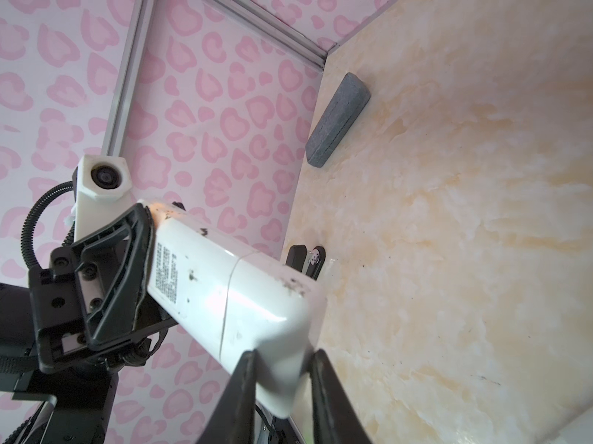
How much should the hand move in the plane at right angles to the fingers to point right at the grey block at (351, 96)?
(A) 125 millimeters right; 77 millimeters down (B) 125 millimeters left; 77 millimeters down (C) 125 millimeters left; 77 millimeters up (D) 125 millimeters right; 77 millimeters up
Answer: (D)
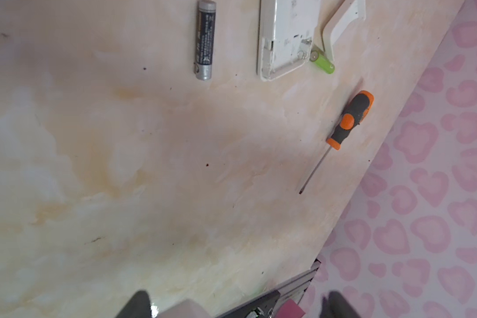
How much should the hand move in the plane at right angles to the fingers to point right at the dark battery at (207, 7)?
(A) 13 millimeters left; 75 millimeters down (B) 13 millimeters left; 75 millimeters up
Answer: (B)
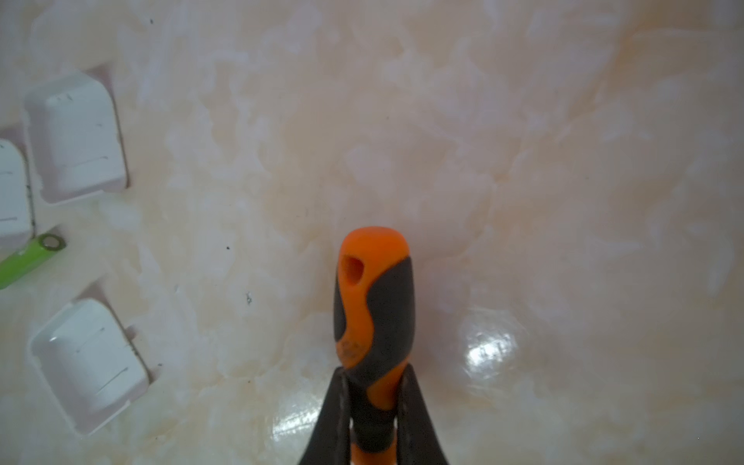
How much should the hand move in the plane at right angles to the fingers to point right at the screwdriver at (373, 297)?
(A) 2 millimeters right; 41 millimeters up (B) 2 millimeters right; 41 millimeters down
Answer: (A)
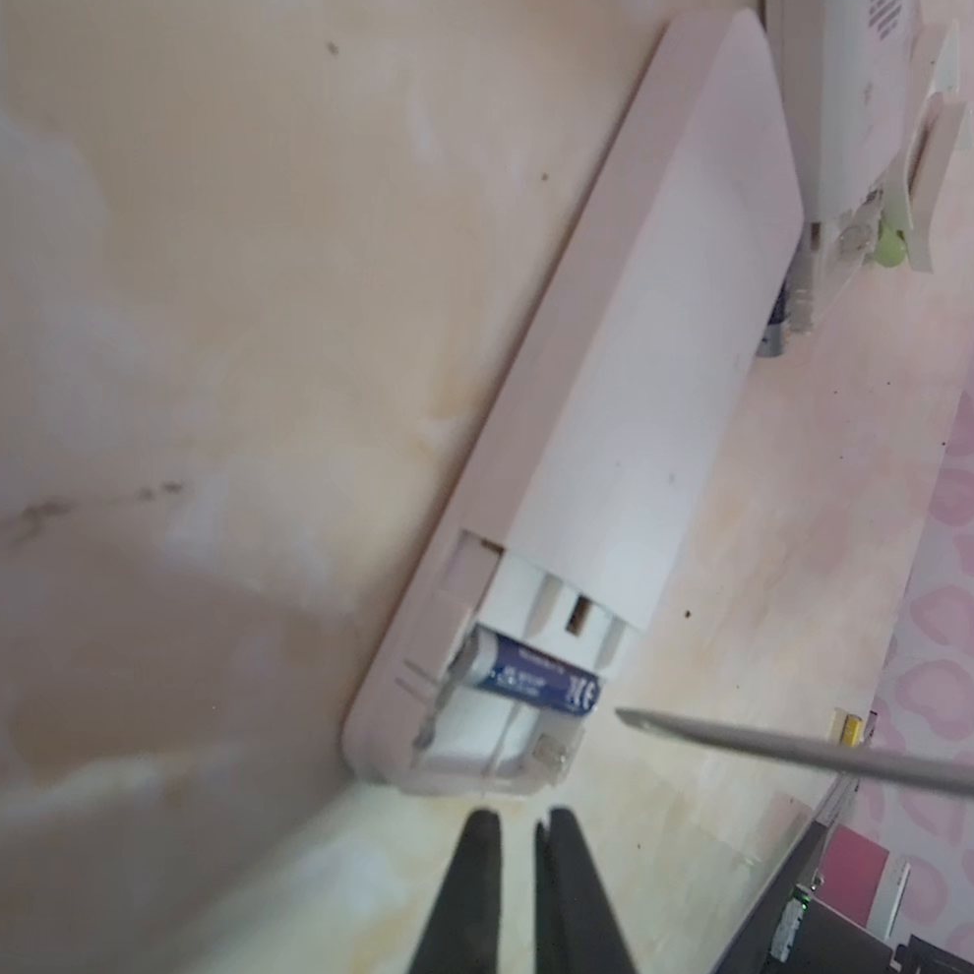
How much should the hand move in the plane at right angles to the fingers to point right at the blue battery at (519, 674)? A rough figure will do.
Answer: 1 millimeter right; 16 millimeters up
